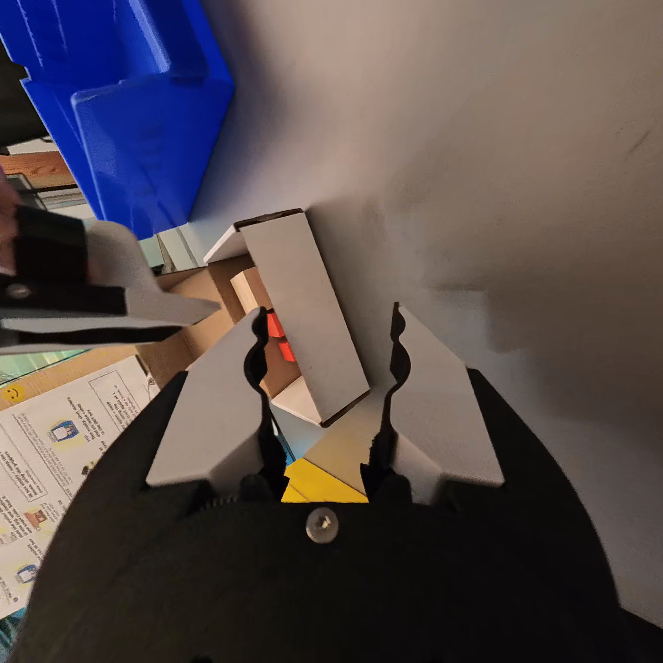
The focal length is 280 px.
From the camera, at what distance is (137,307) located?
0.14m

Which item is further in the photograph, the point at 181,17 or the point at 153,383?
the point at 153,383

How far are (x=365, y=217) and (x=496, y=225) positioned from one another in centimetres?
7.3

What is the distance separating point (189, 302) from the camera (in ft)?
0.56

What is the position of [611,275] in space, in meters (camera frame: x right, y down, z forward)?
(0.097, -0.019, 0.096)

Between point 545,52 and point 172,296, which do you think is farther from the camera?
point 172,296

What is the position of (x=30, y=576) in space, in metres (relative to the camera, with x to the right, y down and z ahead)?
(-0.455, 0.371, 0.421)

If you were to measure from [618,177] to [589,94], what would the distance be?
0.03 metres

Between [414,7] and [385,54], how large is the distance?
1.7 centimetres

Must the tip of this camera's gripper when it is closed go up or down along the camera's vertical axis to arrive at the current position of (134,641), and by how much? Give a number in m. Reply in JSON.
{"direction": "down", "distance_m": 0.057}

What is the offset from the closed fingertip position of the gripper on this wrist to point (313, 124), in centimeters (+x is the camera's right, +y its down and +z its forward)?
(-1.0, -10.8, 1.2)

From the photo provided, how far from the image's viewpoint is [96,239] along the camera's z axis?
0.14 meters

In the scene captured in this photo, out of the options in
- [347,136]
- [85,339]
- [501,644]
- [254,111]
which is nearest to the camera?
[501,644]

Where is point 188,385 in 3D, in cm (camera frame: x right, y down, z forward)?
(-4.4, 1.7, 8.6)

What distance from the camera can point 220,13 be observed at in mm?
182

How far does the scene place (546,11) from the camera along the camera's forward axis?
82 millimetres

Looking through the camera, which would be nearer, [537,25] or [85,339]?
[537,25]

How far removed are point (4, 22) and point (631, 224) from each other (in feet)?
1.73

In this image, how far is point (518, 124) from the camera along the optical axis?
0.10 m

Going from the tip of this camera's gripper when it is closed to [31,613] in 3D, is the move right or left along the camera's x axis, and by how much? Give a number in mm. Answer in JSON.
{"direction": "left", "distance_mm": 47}

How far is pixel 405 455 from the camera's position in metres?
0.07

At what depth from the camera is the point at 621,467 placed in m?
0.12

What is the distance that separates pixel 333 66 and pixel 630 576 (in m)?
0.29

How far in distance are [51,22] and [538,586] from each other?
20.96 inches

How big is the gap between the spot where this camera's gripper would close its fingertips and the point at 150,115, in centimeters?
17.6

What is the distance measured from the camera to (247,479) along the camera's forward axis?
2.39 inches

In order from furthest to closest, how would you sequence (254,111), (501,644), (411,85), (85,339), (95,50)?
(95,50) → (254,111) → (85,339) → (411,85) → (501,644)
